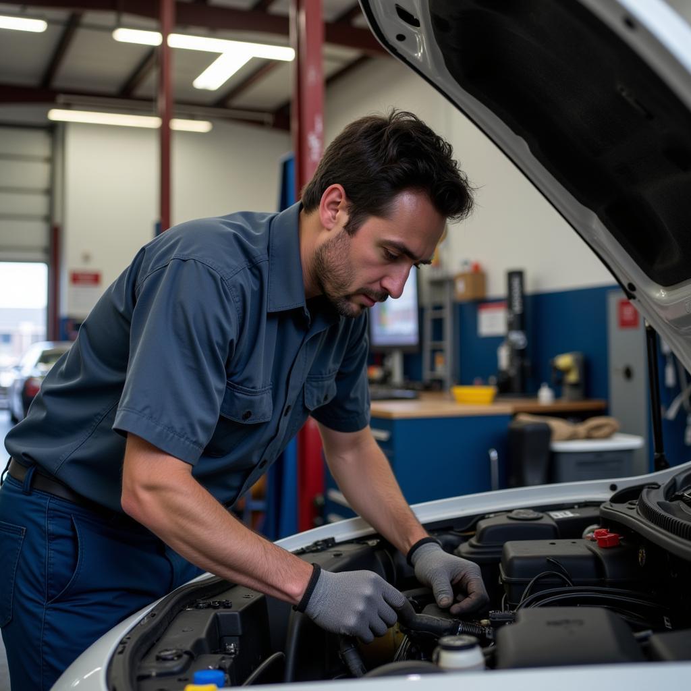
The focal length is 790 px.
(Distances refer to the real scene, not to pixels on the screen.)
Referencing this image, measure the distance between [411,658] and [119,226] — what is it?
11124 mm

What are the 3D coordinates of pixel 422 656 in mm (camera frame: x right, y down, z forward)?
(115, 469, 1190)

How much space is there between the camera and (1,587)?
4.66 feet

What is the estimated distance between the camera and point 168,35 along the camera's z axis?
637cm

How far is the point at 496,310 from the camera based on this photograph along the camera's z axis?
239 inches

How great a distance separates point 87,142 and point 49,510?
36.3 feet

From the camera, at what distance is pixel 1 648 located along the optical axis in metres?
3.02

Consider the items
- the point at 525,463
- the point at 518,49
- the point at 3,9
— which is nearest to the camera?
the point at 518,49

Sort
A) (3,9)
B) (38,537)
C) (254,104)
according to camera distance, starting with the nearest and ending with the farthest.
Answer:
(38,537), (3,9), (254,104)

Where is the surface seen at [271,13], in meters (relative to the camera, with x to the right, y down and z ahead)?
(-0.75, -3.38, 8.06)

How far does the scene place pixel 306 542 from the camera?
60.8 inches

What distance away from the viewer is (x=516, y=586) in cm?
128

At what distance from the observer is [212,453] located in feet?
4.66

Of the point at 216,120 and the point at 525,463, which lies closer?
the point at 525,463

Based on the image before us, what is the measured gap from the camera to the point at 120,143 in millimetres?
11609

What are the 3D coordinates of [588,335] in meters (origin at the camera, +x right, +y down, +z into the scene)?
(1.54, -0.07, 5.02)

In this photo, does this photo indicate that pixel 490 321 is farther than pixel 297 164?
Yes

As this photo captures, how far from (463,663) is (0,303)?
503 inches

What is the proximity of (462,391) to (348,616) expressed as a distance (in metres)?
2.96

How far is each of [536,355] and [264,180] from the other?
7.18 m

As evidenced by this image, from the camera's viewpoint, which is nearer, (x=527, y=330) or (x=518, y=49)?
(x=518, y=49)

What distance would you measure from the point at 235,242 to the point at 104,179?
1095 cm

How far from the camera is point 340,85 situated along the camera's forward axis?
9742 millimetres
